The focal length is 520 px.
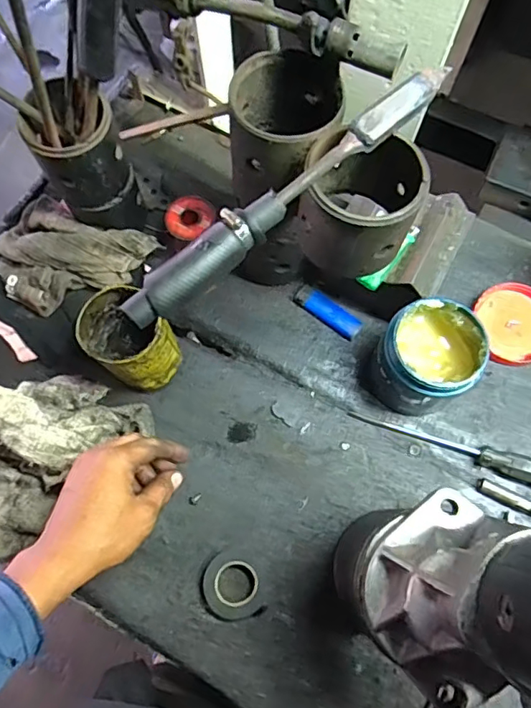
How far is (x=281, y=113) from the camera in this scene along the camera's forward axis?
1.526 ft

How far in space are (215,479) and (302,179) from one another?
315 millimetres

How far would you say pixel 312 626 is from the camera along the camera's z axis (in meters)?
0.486

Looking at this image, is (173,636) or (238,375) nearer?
(173,636)

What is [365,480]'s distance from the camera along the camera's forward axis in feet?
1.724

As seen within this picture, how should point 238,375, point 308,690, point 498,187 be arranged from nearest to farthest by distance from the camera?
point 308,690, point 238,375, point 498,187

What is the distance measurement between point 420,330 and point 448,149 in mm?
974

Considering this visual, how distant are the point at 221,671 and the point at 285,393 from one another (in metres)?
0.266

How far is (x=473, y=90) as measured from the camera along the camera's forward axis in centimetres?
217.9

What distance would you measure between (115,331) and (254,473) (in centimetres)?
20.3

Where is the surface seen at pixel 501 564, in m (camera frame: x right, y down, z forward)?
(0.128, 0.114, 0.282)

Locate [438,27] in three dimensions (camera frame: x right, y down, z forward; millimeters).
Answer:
(195, -368, 588)

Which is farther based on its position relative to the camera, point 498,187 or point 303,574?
point 498,187

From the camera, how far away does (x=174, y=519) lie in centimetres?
52.1

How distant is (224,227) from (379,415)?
0.293 m

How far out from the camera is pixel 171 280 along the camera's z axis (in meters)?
0.332

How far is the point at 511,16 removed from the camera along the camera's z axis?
1.951 meters

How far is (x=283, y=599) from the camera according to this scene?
493 mm

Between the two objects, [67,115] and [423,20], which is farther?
[423,20]

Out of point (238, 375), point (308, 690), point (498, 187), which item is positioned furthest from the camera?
point (498, 187)

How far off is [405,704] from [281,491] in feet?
0.704

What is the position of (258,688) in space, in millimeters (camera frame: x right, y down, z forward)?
(-6, 300, 468)

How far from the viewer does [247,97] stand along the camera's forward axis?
43.2cm
